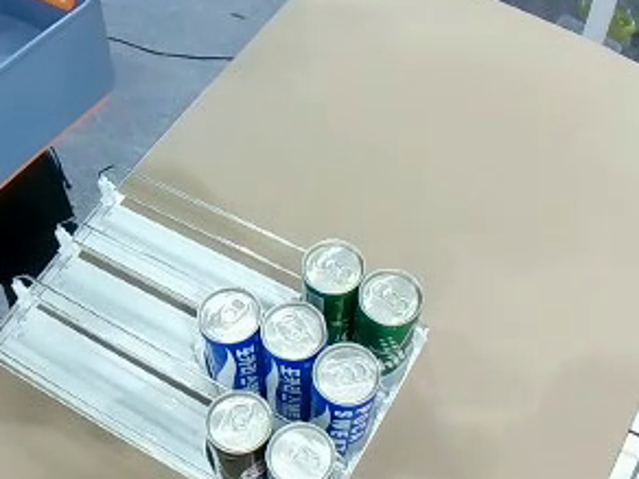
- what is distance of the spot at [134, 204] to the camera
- About 84.1cm
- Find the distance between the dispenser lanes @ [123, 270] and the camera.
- About 78.9cm
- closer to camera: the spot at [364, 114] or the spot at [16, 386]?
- The spot at [16, 386]
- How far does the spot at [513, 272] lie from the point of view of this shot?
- About 80.7cm
